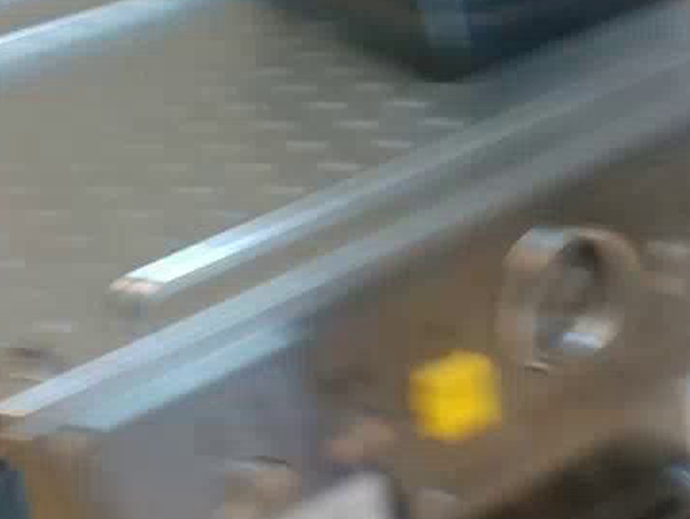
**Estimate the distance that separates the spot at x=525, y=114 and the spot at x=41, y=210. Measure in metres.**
0.131

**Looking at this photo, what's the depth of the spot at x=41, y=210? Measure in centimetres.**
31.7

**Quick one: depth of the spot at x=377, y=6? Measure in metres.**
0.366

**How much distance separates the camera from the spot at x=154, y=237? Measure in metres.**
0.293

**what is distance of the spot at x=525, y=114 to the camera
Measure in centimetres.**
30.7

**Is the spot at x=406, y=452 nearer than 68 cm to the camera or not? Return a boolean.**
true

